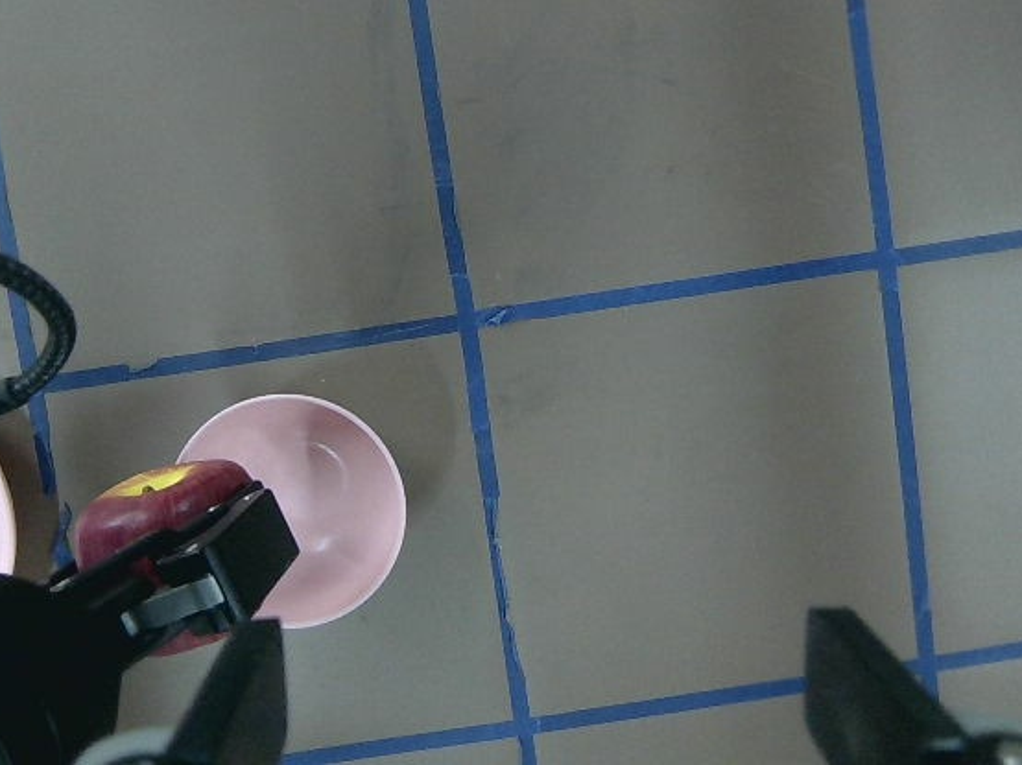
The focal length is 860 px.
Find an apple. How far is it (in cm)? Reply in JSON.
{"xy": [159, 498], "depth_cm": 32.4}
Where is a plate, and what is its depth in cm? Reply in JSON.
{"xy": [331, 474], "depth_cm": 47.8}
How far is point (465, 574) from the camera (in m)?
0.483
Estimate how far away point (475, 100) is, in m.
0.462
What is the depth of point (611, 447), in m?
0.475
